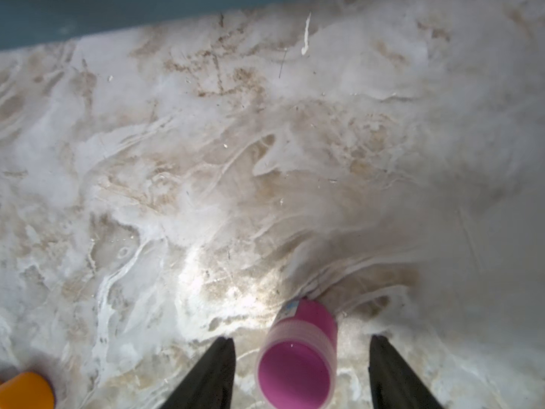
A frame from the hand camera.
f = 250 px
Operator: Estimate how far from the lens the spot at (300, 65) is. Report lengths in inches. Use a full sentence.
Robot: The depth of the spot at (300, 65) is 4.9 inches.
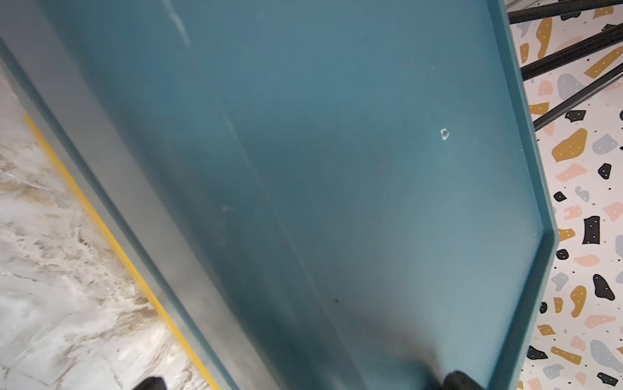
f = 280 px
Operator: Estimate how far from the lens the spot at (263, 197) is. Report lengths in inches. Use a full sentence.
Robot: The depth of the spot at (263, 197) is 2.1 inches.
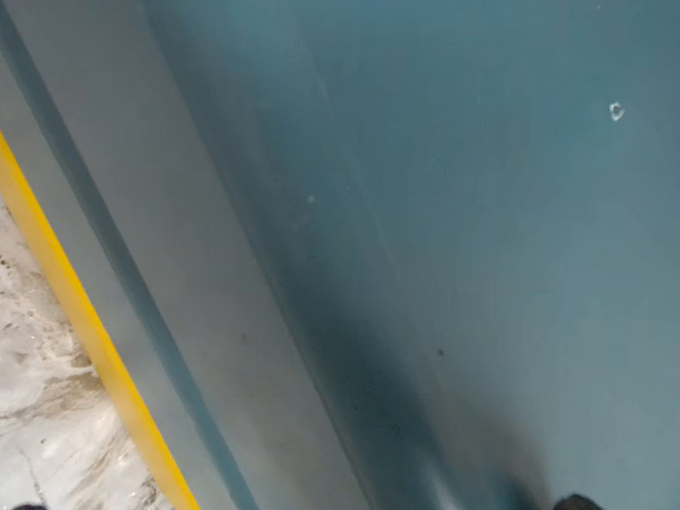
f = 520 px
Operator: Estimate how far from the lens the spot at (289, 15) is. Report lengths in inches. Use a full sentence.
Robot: The depth of the spot at (289, 15) is 2.5 inches.
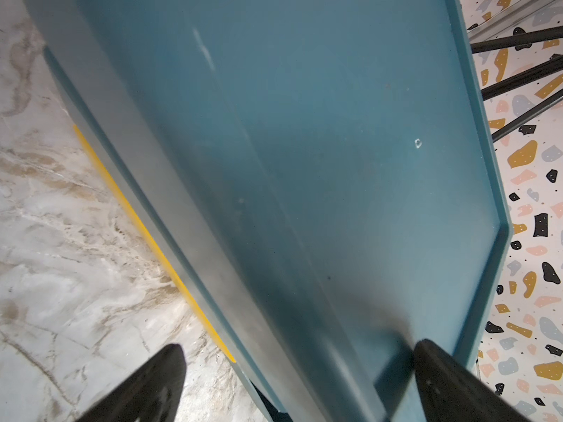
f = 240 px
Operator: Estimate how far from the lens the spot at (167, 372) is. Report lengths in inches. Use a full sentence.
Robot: The depth of the spot at (167, 372) is 3.4 inches.
